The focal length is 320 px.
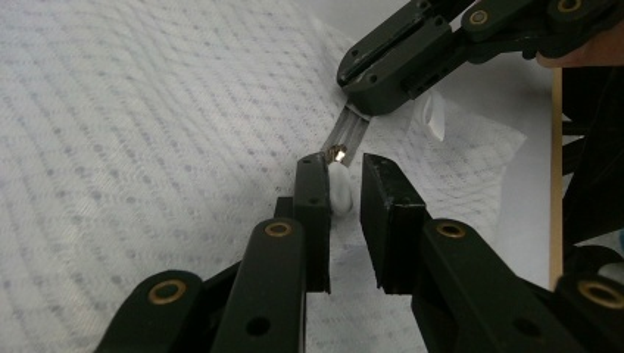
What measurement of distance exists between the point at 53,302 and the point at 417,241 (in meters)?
0.089

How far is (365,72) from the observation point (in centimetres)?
11.4

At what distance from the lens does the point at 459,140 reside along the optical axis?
0.149 metres

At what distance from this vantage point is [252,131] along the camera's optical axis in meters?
0.114

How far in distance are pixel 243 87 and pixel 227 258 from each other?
63mm

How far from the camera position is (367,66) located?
118mm

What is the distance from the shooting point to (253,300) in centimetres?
4.8

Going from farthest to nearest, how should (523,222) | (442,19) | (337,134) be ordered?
1. (523,222)
2. (337,134)
3. (442,19)

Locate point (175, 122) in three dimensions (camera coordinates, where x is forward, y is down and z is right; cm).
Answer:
(10.5, -1.8, -4.5)

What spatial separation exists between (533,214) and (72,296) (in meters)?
0.196

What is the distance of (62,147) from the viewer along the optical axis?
3.54 inches

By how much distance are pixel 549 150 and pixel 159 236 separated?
217mm

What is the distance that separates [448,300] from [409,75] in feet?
0.270

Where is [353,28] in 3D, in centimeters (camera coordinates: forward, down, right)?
(15.4, -7.1, 2.1)

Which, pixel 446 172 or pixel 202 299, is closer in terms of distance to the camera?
pixel 202 299

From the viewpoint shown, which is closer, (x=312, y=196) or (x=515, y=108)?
(x=312, y=196)

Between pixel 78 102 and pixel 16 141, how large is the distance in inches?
0.75

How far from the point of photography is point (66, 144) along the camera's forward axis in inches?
3.57

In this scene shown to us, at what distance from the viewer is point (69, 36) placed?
103mm

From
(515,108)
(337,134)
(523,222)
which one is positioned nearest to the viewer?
(337,134)

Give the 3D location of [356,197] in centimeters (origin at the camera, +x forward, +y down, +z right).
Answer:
(11.0, 0.8, 1.6)

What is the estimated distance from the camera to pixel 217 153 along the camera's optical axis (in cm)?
10.6

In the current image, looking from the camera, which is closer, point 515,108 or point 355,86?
point 355,86
